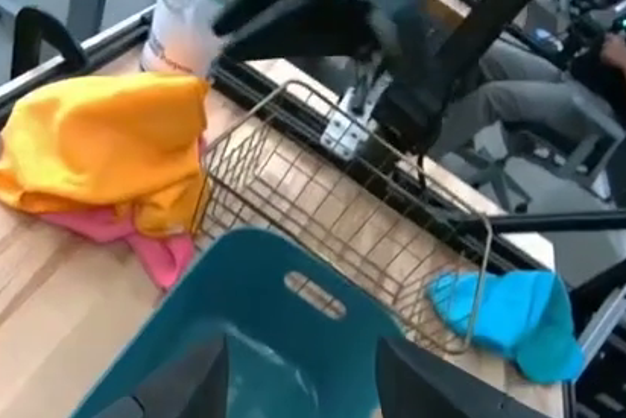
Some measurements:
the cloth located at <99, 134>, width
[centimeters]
I'd put it at 11.5 cm.
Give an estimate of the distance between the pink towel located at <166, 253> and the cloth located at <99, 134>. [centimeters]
Around 12.9 cm.
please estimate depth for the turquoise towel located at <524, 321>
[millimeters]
Around 604 mm.
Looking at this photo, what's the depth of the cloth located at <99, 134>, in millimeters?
It's roughly 435 mm from the lens.
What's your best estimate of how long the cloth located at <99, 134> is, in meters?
0.175 m or so.
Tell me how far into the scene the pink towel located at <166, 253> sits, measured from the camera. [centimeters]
It's about 49.7 cm away.
